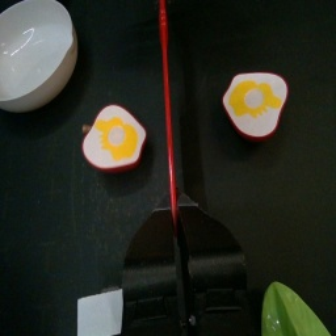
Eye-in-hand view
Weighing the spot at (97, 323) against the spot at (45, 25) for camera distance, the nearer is the spot at (97, 323).
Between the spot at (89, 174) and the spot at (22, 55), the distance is 19 cm.
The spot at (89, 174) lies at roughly 22 cm from the camera.
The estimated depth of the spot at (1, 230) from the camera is 22 cm.
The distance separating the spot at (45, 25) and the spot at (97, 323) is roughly 31 cm.
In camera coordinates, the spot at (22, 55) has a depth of 29 cm.
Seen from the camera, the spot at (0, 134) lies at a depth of 25 cm.
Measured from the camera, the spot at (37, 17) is 30 cm away.
